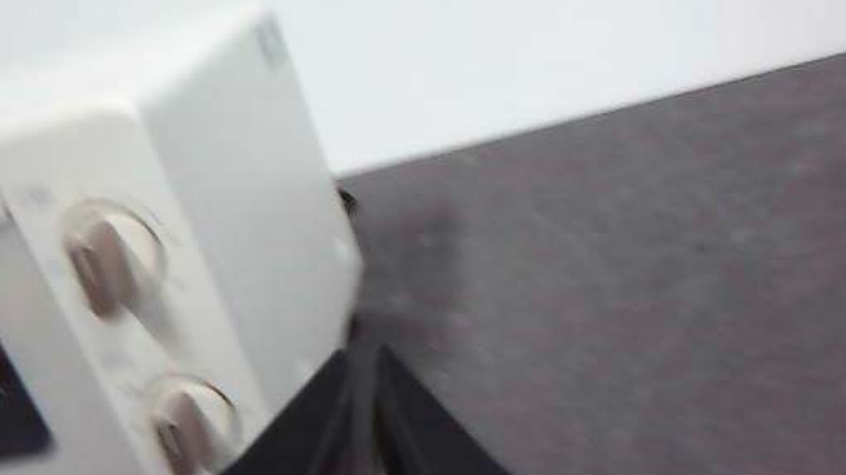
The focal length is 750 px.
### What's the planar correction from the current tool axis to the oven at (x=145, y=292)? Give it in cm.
left 7.9, down 6.4

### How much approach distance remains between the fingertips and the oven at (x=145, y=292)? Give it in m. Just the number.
0.142

